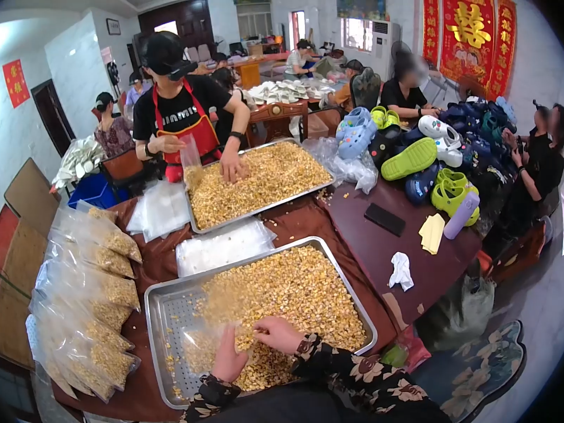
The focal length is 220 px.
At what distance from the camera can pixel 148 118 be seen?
0.714 meters

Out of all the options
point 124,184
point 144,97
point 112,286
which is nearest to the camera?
point 112,286

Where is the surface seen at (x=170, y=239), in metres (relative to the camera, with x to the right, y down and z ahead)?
(-0.413, 0.110, 0.733)

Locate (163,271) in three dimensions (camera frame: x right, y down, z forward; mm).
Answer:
(-406, 214, 650)

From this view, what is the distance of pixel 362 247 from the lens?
2.294 feet

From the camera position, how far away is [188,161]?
772mm

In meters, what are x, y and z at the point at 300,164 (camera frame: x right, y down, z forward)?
(0.077, -0.191, 0.869)

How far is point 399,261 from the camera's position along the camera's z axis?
0.637m

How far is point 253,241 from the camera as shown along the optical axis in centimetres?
71.6

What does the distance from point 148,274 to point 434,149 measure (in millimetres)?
1231

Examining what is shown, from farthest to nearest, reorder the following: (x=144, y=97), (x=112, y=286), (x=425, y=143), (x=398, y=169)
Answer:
(x=398, y=169), (x=425, y=143), (x=144, y=97), (x=112, y=286)

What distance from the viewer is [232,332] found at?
431 millimetres

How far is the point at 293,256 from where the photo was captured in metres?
0.653

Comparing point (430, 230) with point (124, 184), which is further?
point (124, 184)

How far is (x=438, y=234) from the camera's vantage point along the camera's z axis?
2.300 ft

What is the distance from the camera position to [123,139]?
4.822 ft

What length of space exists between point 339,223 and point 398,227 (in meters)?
0.244

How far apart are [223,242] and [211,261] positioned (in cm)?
8.6

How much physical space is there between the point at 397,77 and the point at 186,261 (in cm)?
203.7

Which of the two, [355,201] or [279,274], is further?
[355,201]

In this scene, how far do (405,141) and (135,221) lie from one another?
1.358 m

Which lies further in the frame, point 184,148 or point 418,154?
point 418,154

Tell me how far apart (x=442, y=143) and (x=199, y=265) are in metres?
1.197
